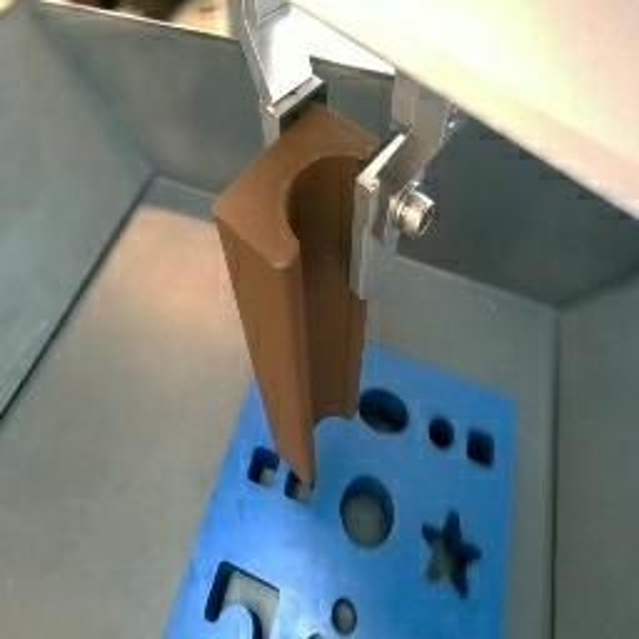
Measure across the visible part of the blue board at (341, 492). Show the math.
Physical span ≈ 23.7 cm
Opposite edges: (215, 492), (510, 492)
Apparent span = 510 − 215 = 295 px
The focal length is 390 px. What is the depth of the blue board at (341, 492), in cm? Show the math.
Depth = focal length × physical span ÷ apparent span = 390 × 23.7 ÷ 295 = 31.3 cm
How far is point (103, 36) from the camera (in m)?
0.450
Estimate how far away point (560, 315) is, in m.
0.426
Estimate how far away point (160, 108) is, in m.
0.482
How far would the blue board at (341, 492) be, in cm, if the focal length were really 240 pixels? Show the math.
Depth = focal length × physical span ÷ apparent span = 240 × 23.7 ÷ 295 = 19.3 cm
